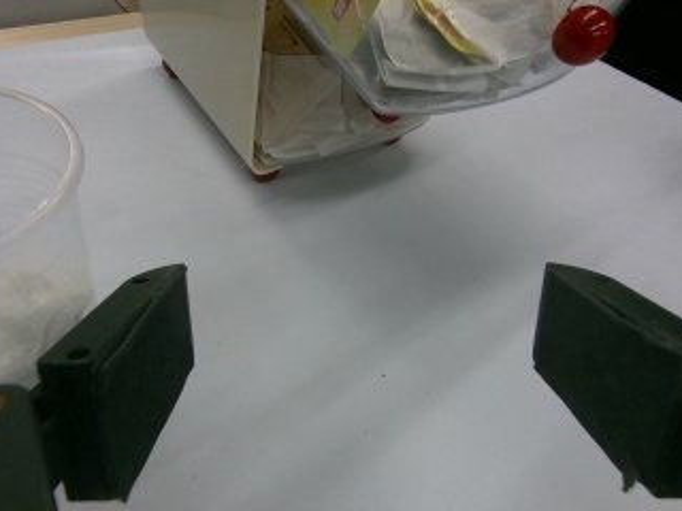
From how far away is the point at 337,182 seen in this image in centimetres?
27.1

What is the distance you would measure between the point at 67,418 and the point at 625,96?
1.636ft

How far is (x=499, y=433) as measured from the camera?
18.6 centimetres

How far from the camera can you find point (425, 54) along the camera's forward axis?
0.14 metres

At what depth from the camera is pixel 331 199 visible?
261 mm

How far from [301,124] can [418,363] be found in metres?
0.12

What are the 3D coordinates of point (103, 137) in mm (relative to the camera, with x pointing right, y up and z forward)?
(-137, 68, 261)

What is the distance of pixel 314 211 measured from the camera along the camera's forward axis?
0.25 meters

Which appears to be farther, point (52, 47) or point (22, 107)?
point (52, 47)

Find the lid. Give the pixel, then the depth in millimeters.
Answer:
(452,56), 147 millimeters

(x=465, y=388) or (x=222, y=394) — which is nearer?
(x=222, y=394)

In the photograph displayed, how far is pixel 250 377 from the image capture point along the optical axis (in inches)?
7.15

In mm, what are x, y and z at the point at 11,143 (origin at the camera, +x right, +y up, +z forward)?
(-98, 33, 135)

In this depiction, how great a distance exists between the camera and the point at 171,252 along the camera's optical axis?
21.6cm

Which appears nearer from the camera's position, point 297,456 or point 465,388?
point 297,456

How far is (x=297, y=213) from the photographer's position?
0.25 metres

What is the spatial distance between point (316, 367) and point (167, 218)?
108mm

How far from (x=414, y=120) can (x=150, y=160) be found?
15.3cm
